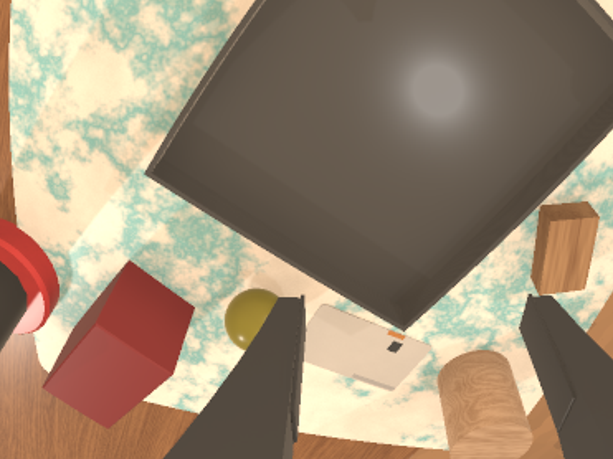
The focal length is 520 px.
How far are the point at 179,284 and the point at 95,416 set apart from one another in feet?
0.358

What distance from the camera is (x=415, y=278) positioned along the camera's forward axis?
30.9 cm

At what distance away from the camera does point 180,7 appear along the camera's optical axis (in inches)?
9.20

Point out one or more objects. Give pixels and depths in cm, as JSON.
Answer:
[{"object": "tray", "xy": [400, 104], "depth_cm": 25.2}, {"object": "ball", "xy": [248, 316], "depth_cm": 29.2}, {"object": "block", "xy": [564, 246], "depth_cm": 27.3}, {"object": "card", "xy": [361, 349], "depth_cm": 34.6}]

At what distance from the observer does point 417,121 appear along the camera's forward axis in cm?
25.6

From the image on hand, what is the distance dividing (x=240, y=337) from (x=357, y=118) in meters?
0.141

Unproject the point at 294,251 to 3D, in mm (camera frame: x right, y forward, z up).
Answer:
(-7, 291, -13)

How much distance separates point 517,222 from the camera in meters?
0.262

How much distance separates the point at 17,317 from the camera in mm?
304

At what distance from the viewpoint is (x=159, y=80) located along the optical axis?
0.834ft

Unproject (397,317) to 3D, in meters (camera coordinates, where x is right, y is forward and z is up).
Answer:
(0.055, 0.308, -0.054)

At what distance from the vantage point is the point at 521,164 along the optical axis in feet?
0.868

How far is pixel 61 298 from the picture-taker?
0.339m
